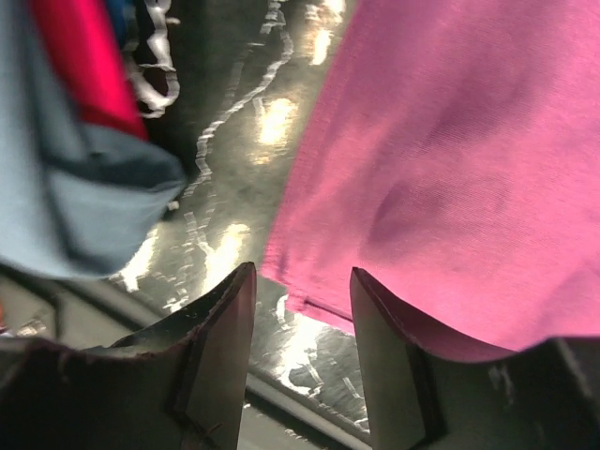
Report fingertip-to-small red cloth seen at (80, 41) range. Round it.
Roughly 5 inches
